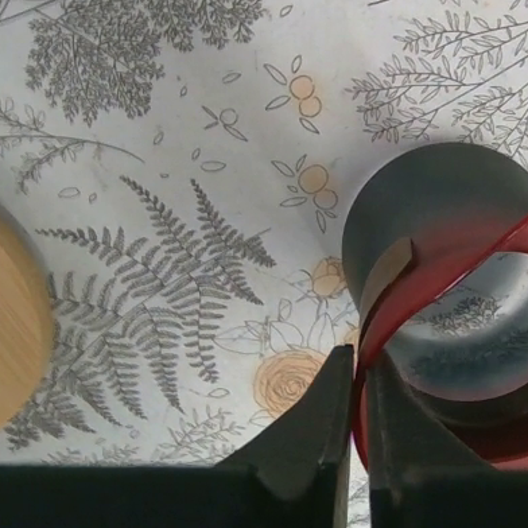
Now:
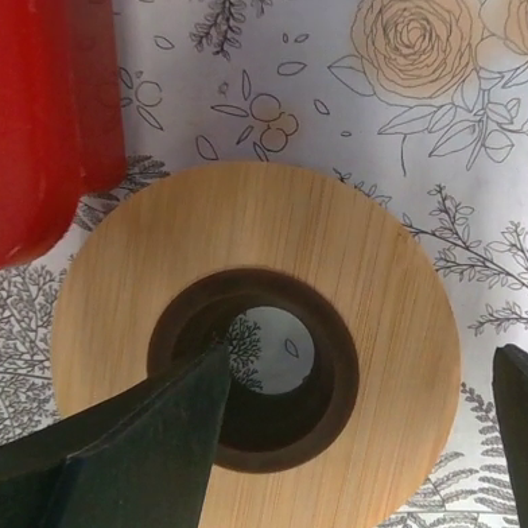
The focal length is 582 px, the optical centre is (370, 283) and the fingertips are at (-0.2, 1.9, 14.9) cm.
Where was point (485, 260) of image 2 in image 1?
out of view
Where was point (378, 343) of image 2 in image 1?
out of view
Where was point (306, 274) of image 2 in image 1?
out of view
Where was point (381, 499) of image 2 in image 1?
[25, 340]
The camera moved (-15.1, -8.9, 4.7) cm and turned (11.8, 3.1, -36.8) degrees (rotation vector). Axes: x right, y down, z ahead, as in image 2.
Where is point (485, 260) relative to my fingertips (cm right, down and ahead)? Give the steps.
In image 1: out of view, so can't triangulate
Depth ≈ 18.6 cm
Right of the camera = (x − centre x) × depth ÷ focal length = (485 − 370) × 18.6 ÷ 582 = 3.7 cm
Down from the camera = (y − centre y) × depth ÷ focal length = (260 − 283) × 18.6 ÷ 582 = -0.7 cm
Offset = (right, down, depth) − fingertips = (3.7, -0.7, 18.6) − (-0.2, 1.9, 14.9) = (3.9, -2.6, 3.7) cm
Between the fingers? no
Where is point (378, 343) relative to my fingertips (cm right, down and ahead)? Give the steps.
In image 1: out of view, so can't triangulate
Depth ≈ 16.4 cm
Right of the camera = (x − centre x) × depth ÷ focal length = (378 − 370) × 16.4 ÷ 582 = 0.2 cm
Down from the camera = (y − centre y) × depth ÷ focal length = (343 − 283) × 16.4 ÷ 582 = 1.7 cm
Offset = (right, down, depth) − fingertips = (0.2, 1.7, 16.4) − (-0.2, 1.9, 14.9) = (0.4, -0.2, 1.5) cm
Between the fingers? maybe
